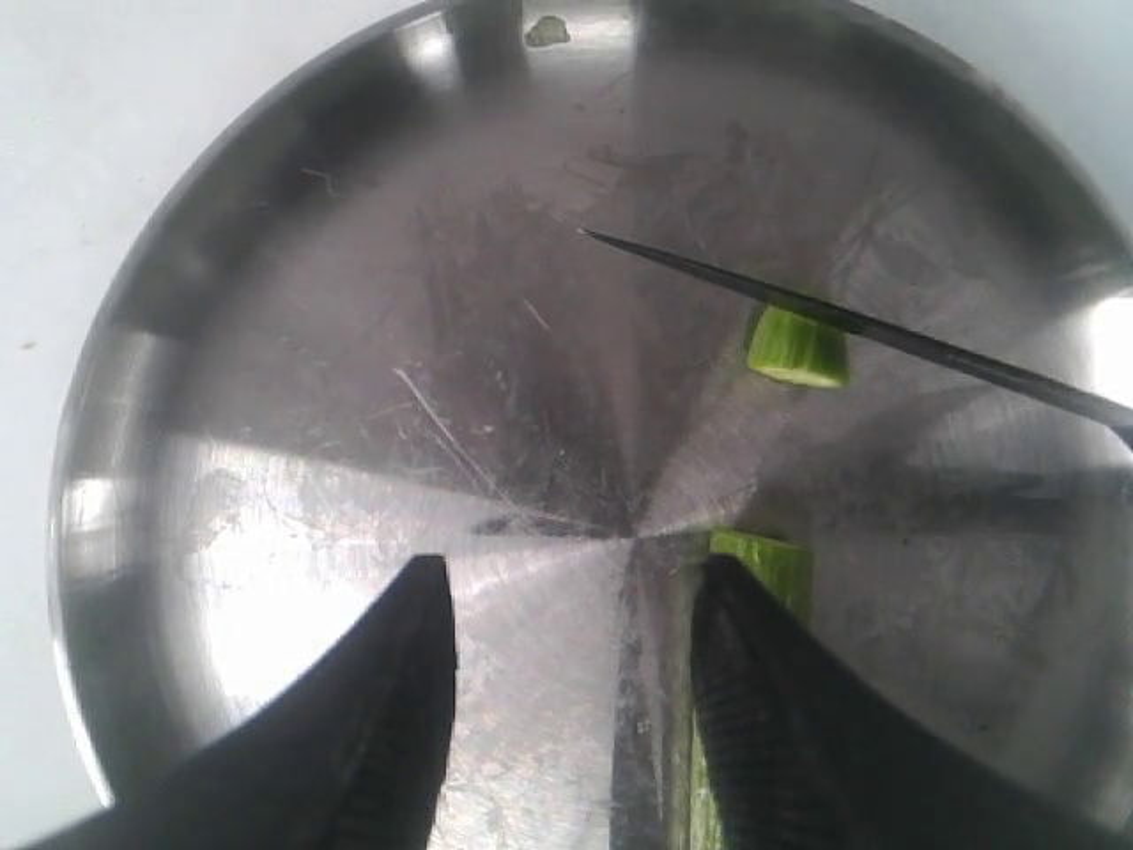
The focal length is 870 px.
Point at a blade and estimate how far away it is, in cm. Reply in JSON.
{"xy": [1032, 385], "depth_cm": 20.6}
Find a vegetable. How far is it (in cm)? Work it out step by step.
Location: (792, 349)
Edge pixels: (752, 335), (848, 367)
Size in the image = sqrt((848 - 752)^2 + (367 - 335)^2) = 101 px
Real size ≈ 2.4 cm
Distance from the camera = focal length * real size / size in the image = 870 * 2.4 / 101 = 20.7 cm
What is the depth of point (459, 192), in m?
0.208
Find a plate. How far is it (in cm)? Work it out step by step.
Location: (363, 355)
Edge pixels: (64, 424), (1089, 424)
Size in the image = 1089 - 64 = 1025 px
Real size ≈ 23.8 cm
Distance from the camera = focal length * real size / size in the image = 870 * 23.8 / 1025 = 20.2 cm
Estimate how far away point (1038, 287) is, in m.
0.212
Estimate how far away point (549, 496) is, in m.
0.204
